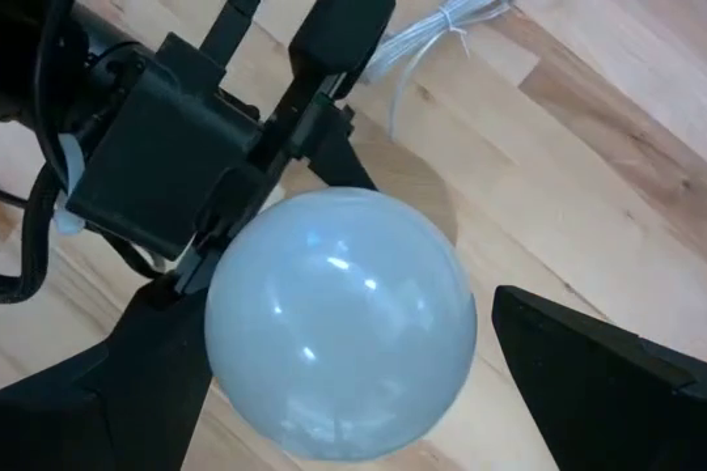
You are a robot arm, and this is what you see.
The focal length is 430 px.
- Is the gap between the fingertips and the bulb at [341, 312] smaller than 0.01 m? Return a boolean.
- false
